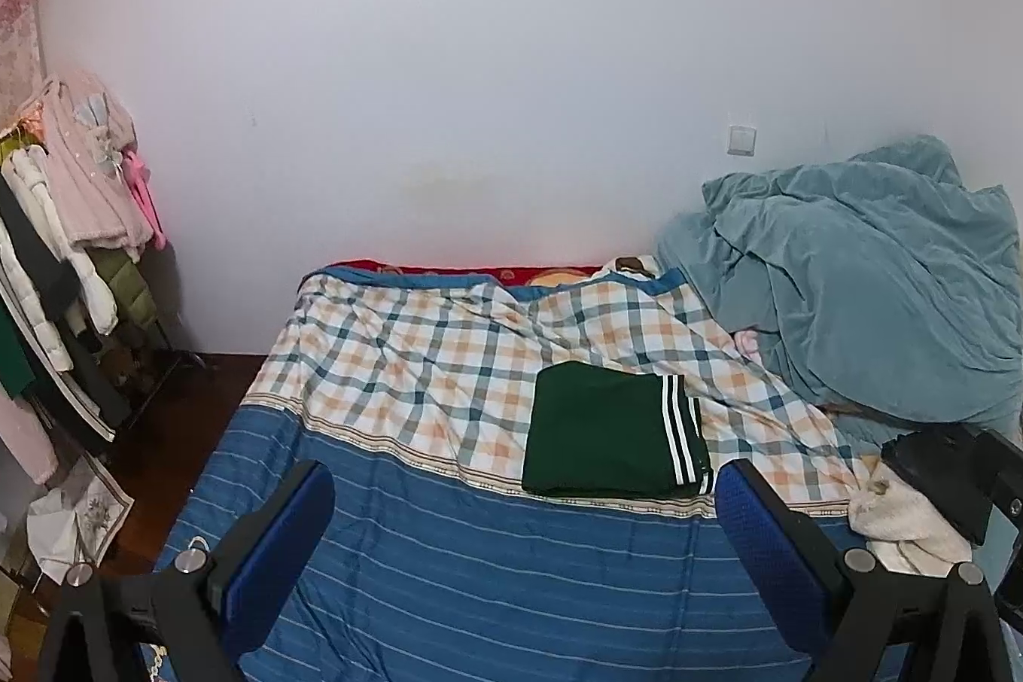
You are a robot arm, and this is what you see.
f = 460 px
> Is the blue striped sheet at (x=519, y=627) nearer the camera than the dark green garment at (x=604, y=432), or is it the reverse?
the blue striped sheet
> How far from the blue striped sheet at (x=519, y=627) is the dark green garment at (x=604, y=432) in cm?
38.4 centimetres
> Could you tell me whether the dark green garment at (x=604, y=432) would fit into a gap 16 centimetres wide?
no
> Estimate the camera's range to the bed sheet at (x=406, y=357). (Unit: cm)
104.1 centimetres
